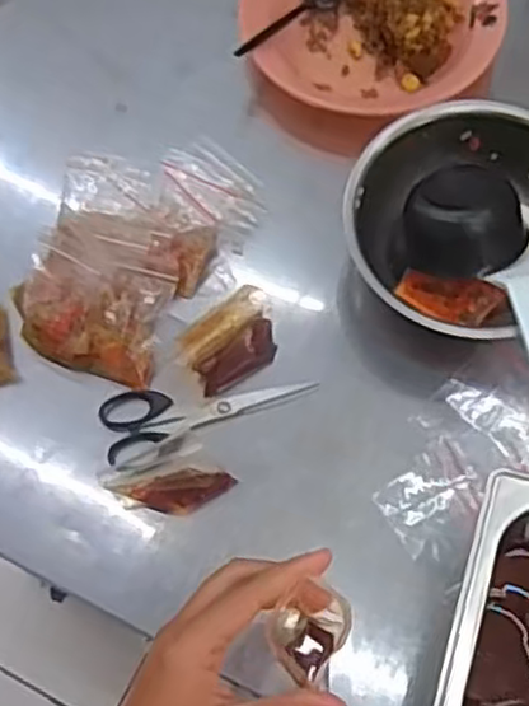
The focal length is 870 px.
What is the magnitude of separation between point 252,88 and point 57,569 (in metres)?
0.43

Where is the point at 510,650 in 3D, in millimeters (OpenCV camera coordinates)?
(153, 186, 536)

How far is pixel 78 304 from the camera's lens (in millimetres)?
617

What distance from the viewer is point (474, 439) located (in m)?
0.61

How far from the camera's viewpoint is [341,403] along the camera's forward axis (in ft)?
2.07

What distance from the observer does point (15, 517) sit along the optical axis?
59.7 cm

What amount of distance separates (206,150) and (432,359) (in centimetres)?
23.5

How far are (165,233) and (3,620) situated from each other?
38.47 inches

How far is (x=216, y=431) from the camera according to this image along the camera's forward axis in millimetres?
614

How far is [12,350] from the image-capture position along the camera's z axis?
25.31 inches

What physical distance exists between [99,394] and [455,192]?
291 mm

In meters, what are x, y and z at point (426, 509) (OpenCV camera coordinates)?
(0.110, 0.106, 0.589)

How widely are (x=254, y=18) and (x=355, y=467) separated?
14.64 inches

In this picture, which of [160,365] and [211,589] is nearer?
[211,589]

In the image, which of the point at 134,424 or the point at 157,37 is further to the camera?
the point at 157,37

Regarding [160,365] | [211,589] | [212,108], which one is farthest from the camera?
[212,108]

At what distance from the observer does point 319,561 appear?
1.389 feet

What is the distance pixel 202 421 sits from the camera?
615 mm

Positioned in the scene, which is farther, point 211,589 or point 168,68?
point 168,68

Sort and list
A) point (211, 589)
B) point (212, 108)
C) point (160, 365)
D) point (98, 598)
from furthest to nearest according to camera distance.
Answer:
point (212, 108) > point (160, 365) > point (98, 598) > point (211, 589)

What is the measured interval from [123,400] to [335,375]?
0.15 meters

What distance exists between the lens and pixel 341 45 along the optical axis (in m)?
0.75

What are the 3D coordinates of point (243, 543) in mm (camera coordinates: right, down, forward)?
(-14, 129, 584)
